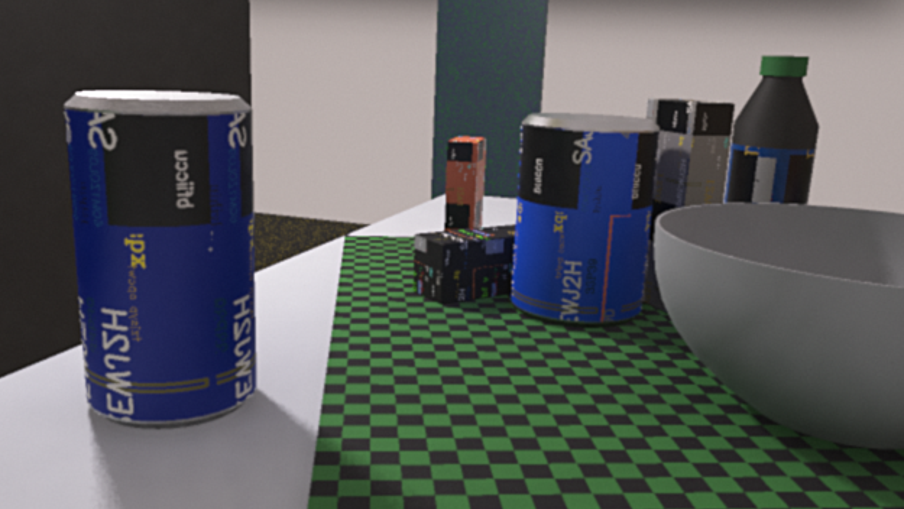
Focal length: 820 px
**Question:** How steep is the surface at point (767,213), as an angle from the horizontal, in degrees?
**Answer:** 89 degrees

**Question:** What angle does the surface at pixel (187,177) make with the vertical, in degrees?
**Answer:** 0 degrees

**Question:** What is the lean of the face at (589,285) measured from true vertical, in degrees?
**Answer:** 0 degrees

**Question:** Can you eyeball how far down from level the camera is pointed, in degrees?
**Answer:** 13 degrees

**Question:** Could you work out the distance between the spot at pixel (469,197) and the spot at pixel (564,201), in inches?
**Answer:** 8 inches

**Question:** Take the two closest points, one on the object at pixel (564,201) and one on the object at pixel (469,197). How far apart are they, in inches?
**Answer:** 5 inches

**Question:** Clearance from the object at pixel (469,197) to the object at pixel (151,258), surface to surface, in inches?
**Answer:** 11 inches

